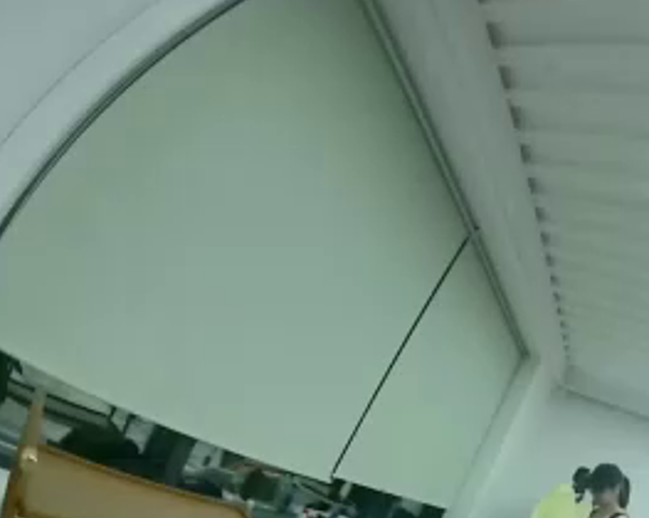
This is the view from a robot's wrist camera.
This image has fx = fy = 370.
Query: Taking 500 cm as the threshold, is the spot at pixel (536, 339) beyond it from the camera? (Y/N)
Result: N.
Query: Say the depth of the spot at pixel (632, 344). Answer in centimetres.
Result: The spot at pixel (632, 344) sits about 242.4 cm away.
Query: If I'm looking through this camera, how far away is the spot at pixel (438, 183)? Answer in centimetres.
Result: It's about 219.4 cm away.
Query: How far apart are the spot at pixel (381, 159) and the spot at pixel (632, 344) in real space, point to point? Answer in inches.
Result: Just about 102.3 in.
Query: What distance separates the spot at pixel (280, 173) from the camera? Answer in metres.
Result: Its depth is about 1.605 m.
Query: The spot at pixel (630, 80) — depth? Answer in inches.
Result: I'd say 55.9 in.
